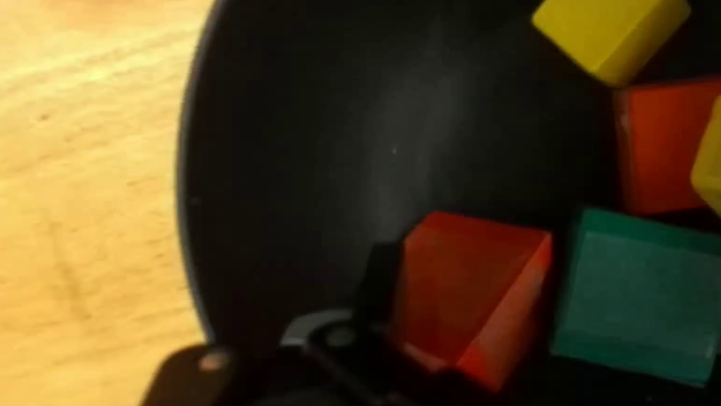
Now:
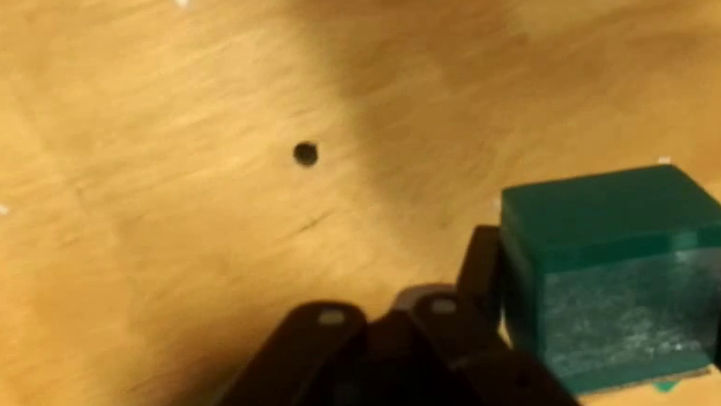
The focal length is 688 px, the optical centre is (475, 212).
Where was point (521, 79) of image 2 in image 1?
out of view
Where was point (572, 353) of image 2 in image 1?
moved
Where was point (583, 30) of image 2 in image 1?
out of view
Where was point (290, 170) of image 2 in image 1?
out of view
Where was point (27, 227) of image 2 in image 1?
out of view
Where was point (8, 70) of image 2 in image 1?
out of view
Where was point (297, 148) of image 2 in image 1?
out of view
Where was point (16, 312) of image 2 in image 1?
out of view
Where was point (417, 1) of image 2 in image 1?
out of view
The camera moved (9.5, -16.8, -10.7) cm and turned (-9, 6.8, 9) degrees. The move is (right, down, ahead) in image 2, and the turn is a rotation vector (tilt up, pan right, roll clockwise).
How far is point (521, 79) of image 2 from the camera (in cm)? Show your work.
Match in image 1: out of view, so can't triangulate
Depth by eye ~ 24.9 cm
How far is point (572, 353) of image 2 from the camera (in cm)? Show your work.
Match in image 1: it moved, so can't triangulate
Depth by eye ~ 14.2 cm
